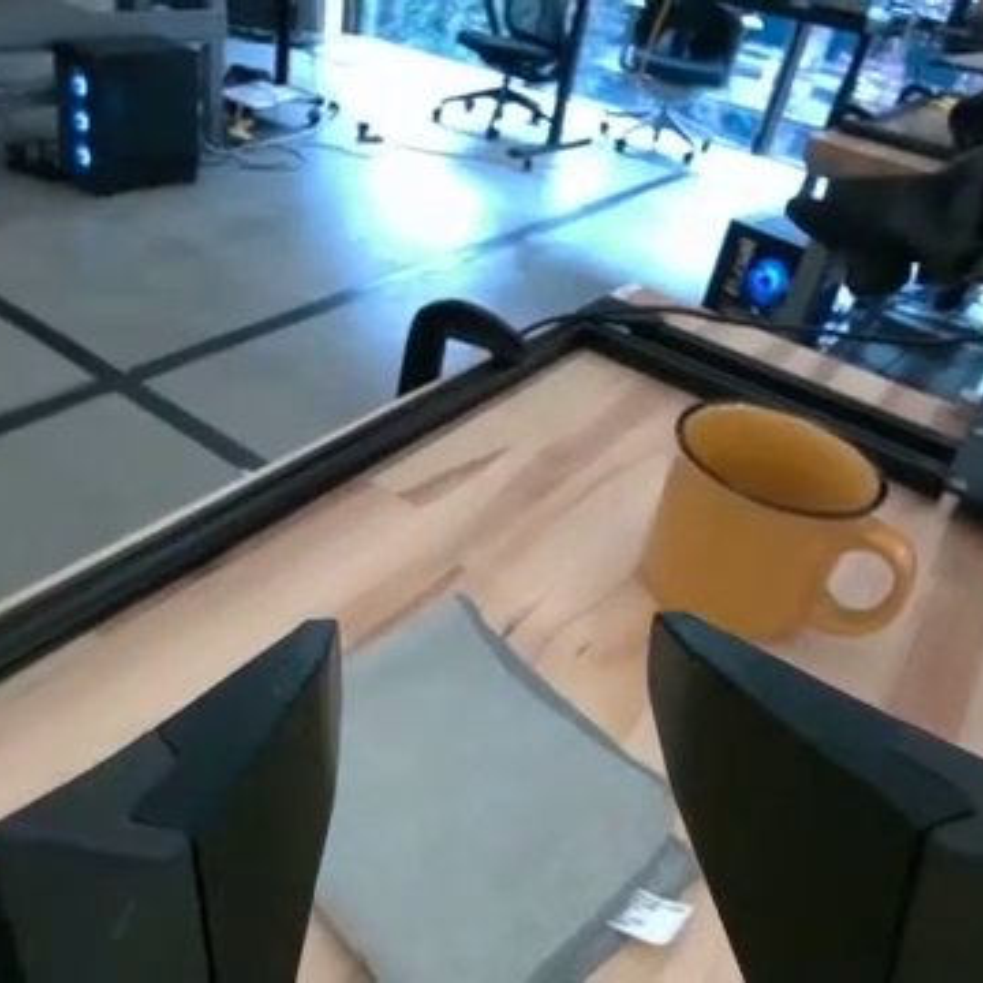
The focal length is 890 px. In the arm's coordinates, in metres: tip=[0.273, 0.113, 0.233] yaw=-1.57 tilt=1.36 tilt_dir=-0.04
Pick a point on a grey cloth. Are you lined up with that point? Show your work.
Grey cloth: at (501, 831)
Where the gripper would land if lowered straight down: below the picture
Gap right in the picture ≈ 0.066 m
Gap up in the picture ≈ 0.147 m
Picture right, in the arm's axes = (cos(yaw), sin(yaw)) = (cos(-1.57), sin(-1.57)) = (0.001, -1.000)
Picture up, in the arm's axes = (-sin(yaw), cos(yaw)) = (1.000, 0.001)
Move = gap right · picture right + gap up · picture up = 0.066 · (0.001, -1.000) + 0.147 · (1.000, 0.001) = (0.147, -0.066) m
Target = tip + move = (0.273, 0.113) + (0.147, -0.066) = (0.420, 0.047) m
Length of the move = √(0.147² + (-0.066)²) = 0.161 m
Lined up (within 0.02 m)? 0.161 ≥ 0.02, so no
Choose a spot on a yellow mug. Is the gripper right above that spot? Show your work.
Yellow mug: at (779, 528)
Where the gripper would land if lowered straight down: below the picture
Gap right in the picture ≈ 0.203 m
Gap up in the picture ≈ 0.284 m
Picture right, in the arm's axes = (cos(yaw), sin(yaw)) = (cos(-1.57), sin(-1.57)) = (0.001, -1.000)
Picture up, in the arm's axes = (-sin(yaw), cos(yaw)) = (1.000, 0.001)
Move = gap right · picture right + gap up · picture up = 0.203 · (0.001, -1.000) + 0.284 · (1.000, 0.001) = (0.284, -0.203) m
Target = tip + move = (0.273, 0.113) + (0.284, -0.203) = (0.557, -0.090) m
Length of the move = √(0.284² + (-0.203)²) = 0.349 m
Lined up (within 0.02 m)? 0.349 ≥ 0.02, so no
